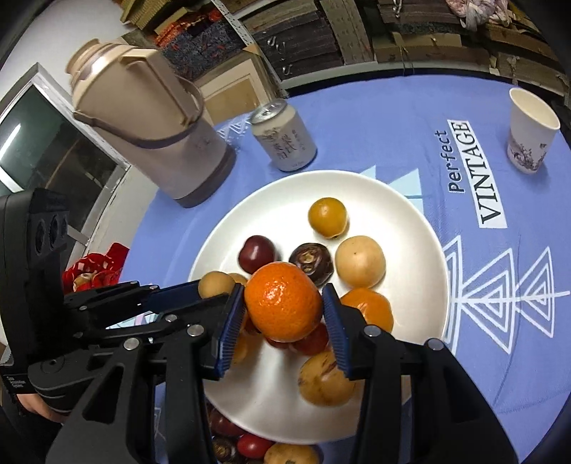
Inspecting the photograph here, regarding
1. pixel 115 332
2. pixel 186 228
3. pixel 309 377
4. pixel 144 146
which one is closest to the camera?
pixel 115 332

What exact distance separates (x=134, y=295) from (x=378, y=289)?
0.194m

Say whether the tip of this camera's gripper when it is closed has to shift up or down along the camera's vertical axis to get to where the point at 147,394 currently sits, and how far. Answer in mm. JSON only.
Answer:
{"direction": "down", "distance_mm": 18}

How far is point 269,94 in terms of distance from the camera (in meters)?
1.028

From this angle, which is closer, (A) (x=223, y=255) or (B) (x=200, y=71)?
(A) (x=223, y=255)

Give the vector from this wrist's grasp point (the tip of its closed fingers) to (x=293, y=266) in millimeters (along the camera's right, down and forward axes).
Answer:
(5, -20, -15)

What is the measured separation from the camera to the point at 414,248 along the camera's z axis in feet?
0.506

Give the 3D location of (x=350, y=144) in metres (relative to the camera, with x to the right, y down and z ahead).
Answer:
(0.092, -0.122, 0.268)

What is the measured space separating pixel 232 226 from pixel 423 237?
7.98 inches

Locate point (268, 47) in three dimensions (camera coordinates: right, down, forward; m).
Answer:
(-0.069, -1.000, 0.847)

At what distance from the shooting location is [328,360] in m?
0.130

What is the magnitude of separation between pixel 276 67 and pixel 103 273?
4.319 feet

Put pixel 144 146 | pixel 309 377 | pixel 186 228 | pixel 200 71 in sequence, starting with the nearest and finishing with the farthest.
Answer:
pixel 309 377, pixel 144 146, pixel 186 228, pixel 200 71

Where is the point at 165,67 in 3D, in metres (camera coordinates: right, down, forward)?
(-0.161, -0.232, 0.204)

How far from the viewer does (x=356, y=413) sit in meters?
0.112

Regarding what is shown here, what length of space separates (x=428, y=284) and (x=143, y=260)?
474mm

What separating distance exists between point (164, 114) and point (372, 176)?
300mm

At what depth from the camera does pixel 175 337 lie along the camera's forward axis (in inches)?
2.78

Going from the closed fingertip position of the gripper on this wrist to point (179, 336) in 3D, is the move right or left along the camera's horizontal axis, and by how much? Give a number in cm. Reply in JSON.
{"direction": "left", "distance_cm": 4.1}

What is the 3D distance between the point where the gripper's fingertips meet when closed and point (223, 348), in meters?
0.062

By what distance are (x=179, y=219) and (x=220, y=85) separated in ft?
3.567

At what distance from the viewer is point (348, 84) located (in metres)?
0.344

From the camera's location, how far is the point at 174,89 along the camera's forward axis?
23.2cm

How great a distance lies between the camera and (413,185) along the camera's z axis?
199mm

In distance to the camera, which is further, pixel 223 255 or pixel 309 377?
pixel 223 255

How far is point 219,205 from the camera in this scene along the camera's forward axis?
13.39 inches

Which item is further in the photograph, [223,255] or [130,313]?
[223,255]
